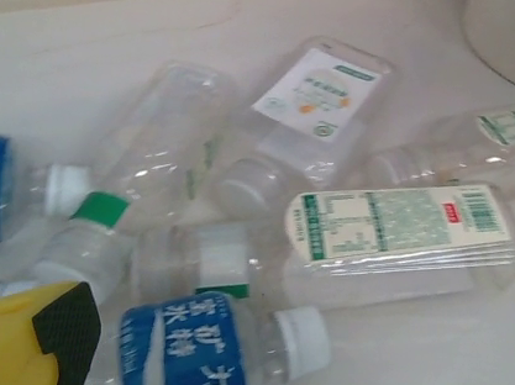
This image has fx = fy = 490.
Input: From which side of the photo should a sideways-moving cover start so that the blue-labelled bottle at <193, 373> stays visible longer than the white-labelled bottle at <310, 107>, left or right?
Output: right
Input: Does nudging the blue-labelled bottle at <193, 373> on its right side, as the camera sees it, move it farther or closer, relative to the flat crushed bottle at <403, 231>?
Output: farther
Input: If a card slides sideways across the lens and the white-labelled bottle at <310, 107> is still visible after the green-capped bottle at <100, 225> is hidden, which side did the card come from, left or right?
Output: left
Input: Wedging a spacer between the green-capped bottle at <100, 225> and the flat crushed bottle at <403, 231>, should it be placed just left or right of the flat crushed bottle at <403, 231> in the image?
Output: left
